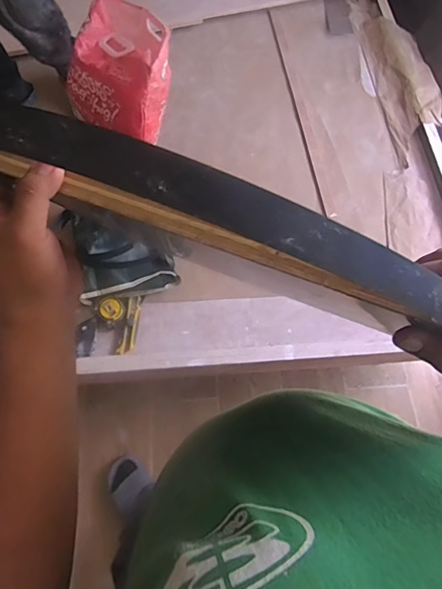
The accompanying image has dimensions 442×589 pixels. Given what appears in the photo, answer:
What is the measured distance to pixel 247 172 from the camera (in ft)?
4.08

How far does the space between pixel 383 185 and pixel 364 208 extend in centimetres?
9.9

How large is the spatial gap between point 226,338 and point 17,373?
32.56 inches

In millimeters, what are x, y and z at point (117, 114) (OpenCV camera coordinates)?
(-244, -431, 970)

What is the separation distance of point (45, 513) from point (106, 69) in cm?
83.7

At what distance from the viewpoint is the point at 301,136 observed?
125.2 cm

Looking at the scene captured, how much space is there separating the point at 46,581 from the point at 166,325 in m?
0.78

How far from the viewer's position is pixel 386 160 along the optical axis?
4.067 ft

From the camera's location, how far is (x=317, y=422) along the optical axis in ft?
1.23

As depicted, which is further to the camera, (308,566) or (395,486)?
(395,486)

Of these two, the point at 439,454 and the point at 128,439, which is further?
the point at 128,439

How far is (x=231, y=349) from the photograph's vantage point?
1056 millimetres

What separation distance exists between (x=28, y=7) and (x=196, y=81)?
641 millimetres

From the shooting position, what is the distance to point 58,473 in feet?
1.14

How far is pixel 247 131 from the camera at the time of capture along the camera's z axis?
4.147 feet

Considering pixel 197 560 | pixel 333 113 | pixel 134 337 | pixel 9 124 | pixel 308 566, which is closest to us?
pixel 9 124

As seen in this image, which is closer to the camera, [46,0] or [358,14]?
[46,0]

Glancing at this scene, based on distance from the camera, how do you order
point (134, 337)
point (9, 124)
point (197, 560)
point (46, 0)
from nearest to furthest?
point (9, 124)
point (197, 560)
point (46, 0)
point (134, 337)

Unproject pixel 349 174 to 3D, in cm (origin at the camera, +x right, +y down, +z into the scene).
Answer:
(37.3, -35.5, 122.5)

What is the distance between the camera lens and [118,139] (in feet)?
0.56

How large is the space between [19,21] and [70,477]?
0.88m

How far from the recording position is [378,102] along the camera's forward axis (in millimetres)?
1291

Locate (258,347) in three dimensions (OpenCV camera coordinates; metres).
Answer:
(0.089, 0.112, 1.083)
